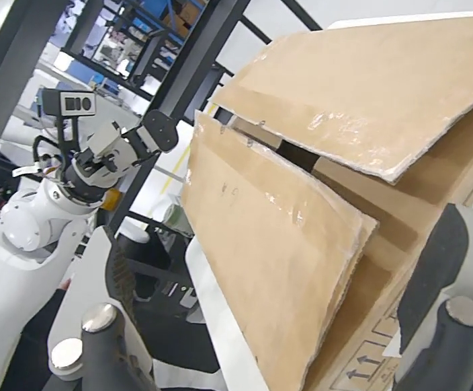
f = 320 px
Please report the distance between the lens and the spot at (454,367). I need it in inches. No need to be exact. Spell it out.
two inches

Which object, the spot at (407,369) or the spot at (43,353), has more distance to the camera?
the spot at (43,353)

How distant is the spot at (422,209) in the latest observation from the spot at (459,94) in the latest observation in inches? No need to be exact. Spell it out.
two inches

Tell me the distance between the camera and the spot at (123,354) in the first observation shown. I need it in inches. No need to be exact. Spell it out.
three inches

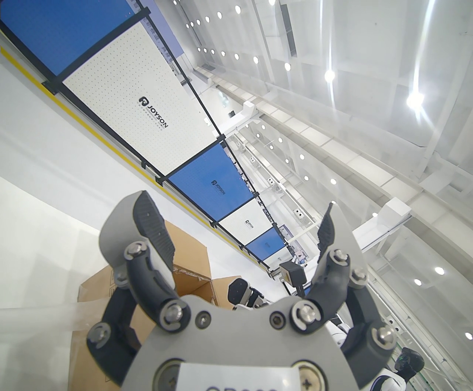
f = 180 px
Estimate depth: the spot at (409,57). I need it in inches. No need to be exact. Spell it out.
one hundred thirty inches

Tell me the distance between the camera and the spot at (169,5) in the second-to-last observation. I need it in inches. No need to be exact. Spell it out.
one hundred thirteen inches

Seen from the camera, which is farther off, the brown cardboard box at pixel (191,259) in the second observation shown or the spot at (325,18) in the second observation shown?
the spot at (325,18) in the second observation shown

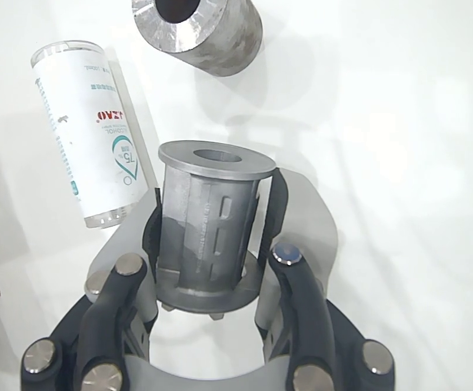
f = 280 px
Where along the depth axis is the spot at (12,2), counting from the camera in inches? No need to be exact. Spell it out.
seven inches

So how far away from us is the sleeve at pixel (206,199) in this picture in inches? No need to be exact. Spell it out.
four inches

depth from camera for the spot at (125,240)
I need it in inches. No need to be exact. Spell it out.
four inches

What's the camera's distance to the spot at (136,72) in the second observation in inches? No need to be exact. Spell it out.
sixty-nine inches

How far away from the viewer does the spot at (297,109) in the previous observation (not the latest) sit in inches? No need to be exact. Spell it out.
two hundred seventy-three inches

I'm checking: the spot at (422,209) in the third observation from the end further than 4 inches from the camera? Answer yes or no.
yes

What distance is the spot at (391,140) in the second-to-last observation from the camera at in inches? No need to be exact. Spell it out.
one hundred eighty-five inches

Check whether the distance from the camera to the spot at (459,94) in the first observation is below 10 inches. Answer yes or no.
yes

